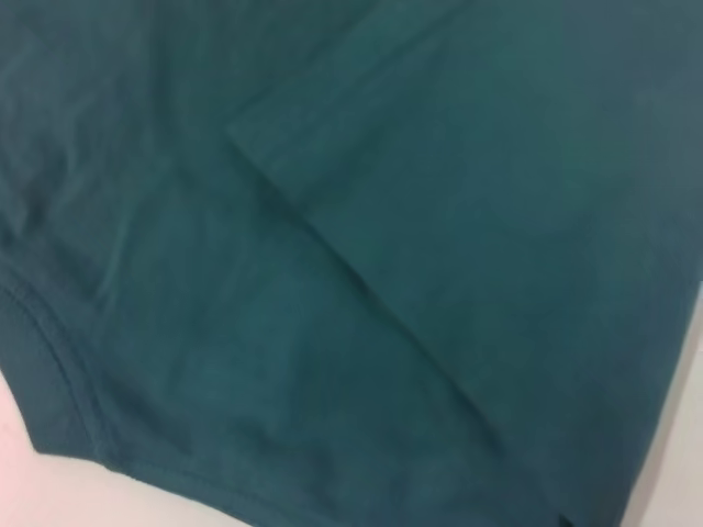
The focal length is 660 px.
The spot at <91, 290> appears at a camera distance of 240 millimetres.
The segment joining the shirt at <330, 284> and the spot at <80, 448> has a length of 101 millimetres.
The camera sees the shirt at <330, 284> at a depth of 230 millimetres.
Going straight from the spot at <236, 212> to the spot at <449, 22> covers 103 millimetres.
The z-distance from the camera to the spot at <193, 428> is 225 millimetres.
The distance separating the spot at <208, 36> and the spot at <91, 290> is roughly 105 millimetres.
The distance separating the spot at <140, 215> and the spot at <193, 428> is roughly 79 millimetres.
